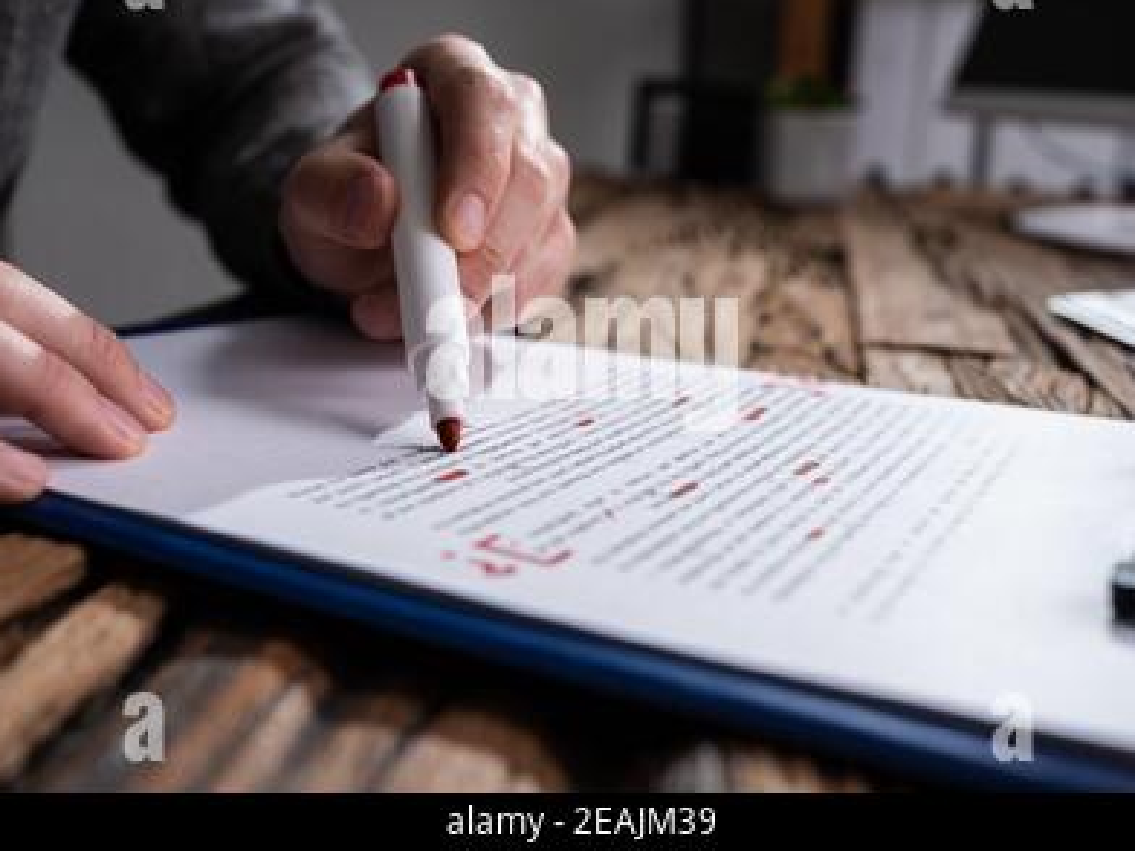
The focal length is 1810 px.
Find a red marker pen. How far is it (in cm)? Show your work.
Position in the image: (424, 259)
Opposite edges: (395, 70), (453, 450)
Size in pixels = √((453 - 395)² + (450 - 70)²) = 384 px
Actual size ≈ 11.0 cm
Distance = focal length · actual size / size in pixels = 1810 · 11.0 / 384 = 51.8 cm
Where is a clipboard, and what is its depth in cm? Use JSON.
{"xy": [650, 667], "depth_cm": 36.4}
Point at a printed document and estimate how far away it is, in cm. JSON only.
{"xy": [702, 513], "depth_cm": 42.4}
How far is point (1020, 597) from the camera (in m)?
0.39
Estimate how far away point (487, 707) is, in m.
0.37
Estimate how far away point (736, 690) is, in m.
0.36
